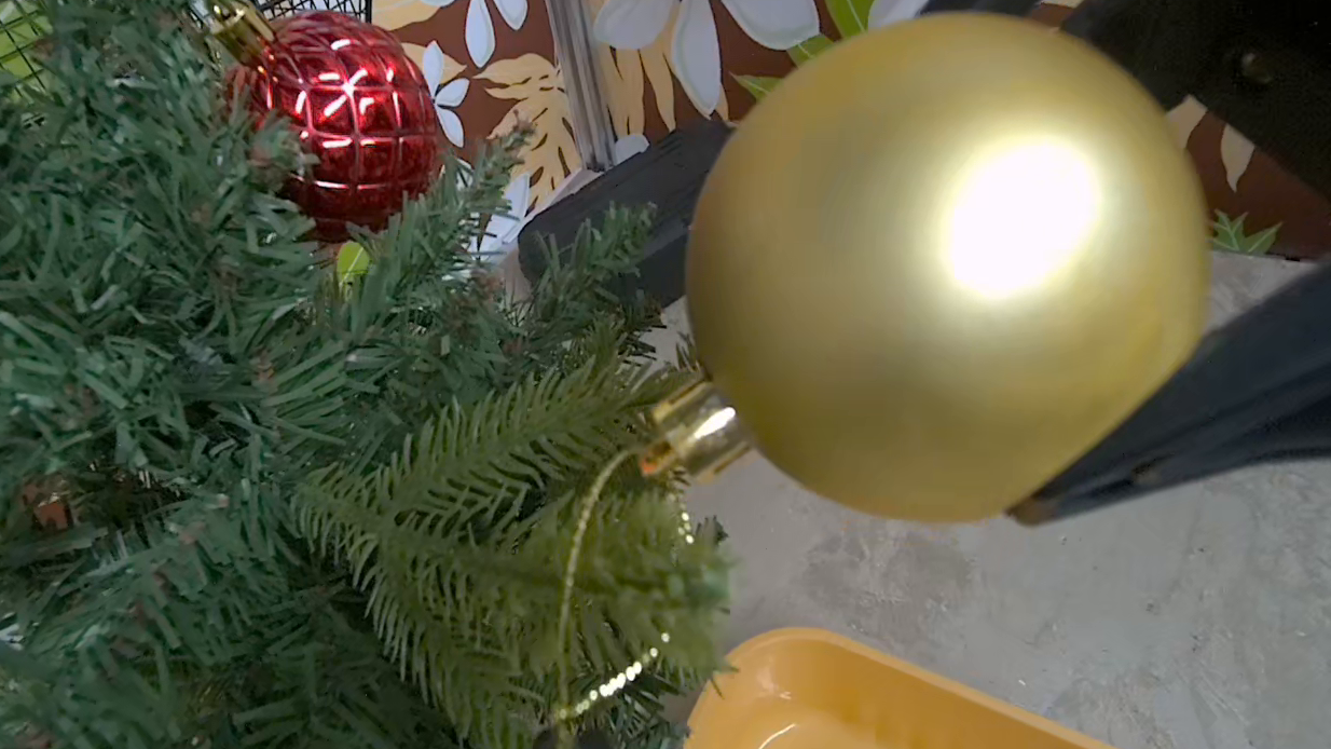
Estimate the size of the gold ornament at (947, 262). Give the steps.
True size ≈ 5.1 cm
Opposite edges: (797, 70), (1092, 447)
Apparent size = sqrt((1092 - 797)^2 + (447 - 70)^2) = 479 px
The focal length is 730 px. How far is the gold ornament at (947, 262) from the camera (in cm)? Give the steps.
Depth = focal length * true size / apparent size = 730 * 5.1 / 479 = 7.8 cm
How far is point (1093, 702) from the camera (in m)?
0.354
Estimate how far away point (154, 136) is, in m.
0.156
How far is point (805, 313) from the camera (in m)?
0.079
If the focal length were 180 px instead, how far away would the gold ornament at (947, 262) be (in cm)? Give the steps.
Depth = focal length * true size / apparent size = 180 * 5.1 / 479 = 1.9 cm
